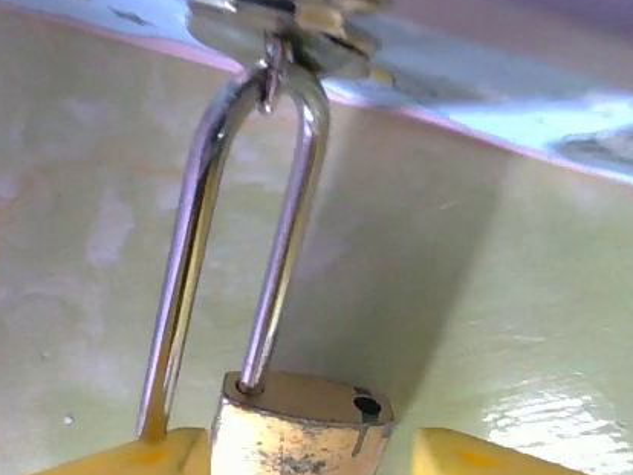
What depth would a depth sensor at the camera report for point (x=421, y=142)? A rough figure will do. 113 millimetres
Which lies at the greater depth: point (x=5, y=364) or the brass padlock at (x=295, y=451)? Point (x=5, y=364)
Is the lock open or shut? Open
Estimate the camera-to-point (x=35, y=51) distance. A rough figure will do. 116 millimetres
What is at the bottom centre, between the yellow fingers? It is the worn brass body of a padlock.
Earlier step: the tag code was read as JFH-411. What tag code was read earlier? JFH-411
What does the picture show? An open brass padlock with a long shiny shackle hangs from a small metal loop above a pale green marbled surface, with yellow gripper fingers at the bottom edge.
